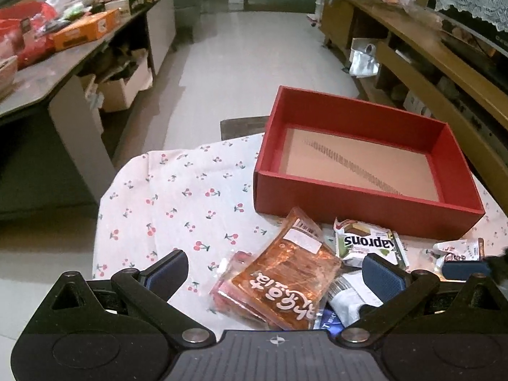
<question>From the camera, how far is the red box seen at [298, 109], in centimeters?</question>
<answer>40.2 cm</answer>
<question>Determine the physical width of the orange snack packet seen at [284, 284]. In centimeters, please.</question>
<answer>6.5 cm</answer>
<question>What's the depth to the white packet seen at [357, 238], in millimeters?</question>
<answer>271 mm</answer>
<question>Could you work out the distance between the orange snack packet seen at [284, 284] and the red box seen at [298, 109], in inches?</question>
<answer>11.0 in</answer>
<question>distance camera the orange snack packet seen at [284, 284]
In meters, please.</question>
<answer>0.211 m</answer>
